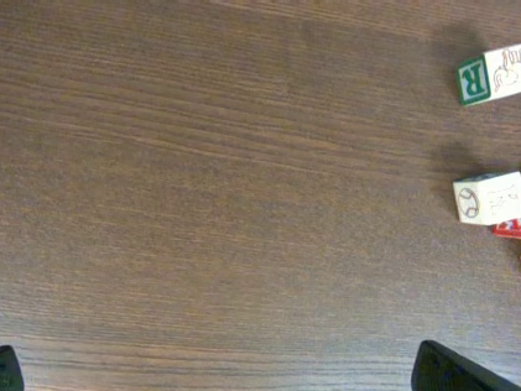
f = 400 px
Relative to my fingers, the large pale block at [489, 193] is on my right.
The distance from the camera to the large pale block at [489, 193] is 26.7 centimeters.
